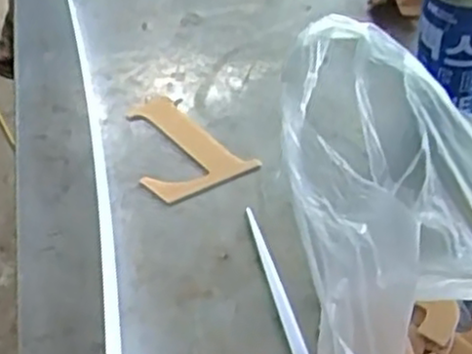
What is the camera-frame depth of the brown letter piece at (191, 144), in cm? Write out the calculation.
Edges: (134, 106), (237, 176)
True span parallel to the image plane ≈ 11.2 cm
Span in pixels = √((237 − 134)² + (176 − 106)²) = 125 px
Focal length ≈ 720 px
Depth = focal length × true span ÷ span in pixels = 720 × 11.2 ÷ 125 = 64.5 cm
